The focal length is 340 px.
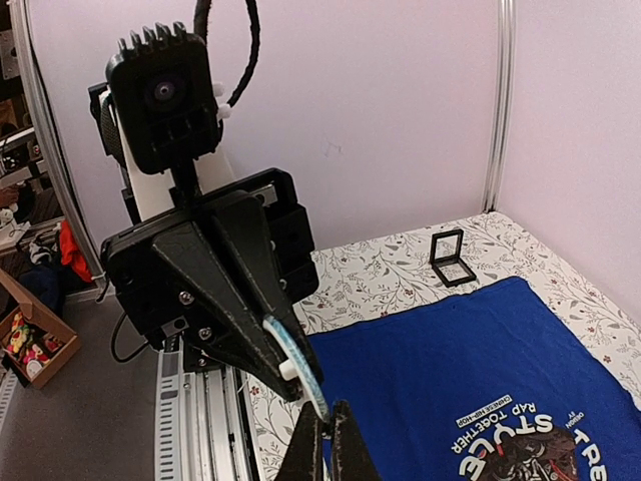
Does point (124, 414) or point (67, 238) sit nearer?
point (124, 414)

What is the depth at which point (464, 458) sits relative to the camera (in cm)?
34.0

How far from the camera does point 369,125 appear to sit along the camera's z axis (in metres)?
0.70

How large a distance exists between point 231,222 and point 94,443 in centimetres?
49.2

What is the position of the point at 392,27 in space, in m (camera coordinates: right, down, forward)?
(0.144, -0.431, 0.598)

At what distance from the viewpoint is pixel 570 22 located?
1.548ft

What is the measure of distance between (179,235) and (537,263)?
2.451 ft

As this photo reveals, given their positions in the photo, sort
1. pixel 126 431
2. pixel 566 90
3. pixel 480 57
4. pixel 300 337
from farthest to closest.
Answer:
1. pixel 480 57
2. pixel 566 90
3. pixel 126 431
4. pixel 300 337

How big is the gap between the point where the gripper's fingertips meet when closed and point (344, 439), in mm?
24

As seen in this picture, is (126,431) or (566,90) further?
(566,90)

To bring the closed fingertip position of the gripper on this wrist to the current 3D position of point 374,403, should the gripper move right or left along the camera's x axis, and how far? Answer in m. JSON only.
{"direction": "right", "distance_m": 0.070}

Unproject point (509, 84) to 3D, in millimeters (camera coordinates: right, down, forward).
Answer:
(465, -381, 701)

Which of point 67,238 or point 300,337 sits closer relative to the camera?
point 300,337

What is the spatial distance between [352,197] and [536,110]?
0.49 m

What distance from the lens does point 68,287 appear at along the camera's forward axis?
2.106 ft

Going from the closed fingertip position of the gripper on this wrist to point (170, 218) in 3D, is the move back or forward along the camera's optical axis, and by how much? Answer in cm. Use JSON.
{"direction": "forward", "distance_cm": 4.7}

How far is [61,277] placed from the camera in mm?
620

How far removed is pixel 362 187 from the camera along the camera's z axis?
0.78m

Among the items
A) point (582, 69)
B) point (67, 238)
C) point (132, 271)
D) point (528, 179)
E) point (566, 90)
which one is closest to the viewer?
point (132, 271)

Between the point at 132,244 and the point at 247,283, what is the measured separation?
2.06 inches

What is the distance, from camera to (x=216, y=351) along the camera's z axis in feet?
0.45

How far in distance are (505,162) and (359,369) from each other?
0.67 m

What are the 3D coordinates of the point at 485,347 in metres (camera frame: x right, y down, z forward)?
(0.261, 0.174, 0.484)

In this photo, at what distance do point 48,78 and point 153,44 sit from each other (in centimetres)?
63.3

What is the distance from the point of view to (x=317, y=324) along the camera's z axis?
0.57 meters

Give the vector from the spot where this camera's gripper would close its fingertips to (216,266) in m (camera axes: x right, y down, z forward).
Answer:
(-0.039, -0.042, 0.025)

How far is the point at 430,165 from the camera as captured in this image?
794 millimetres
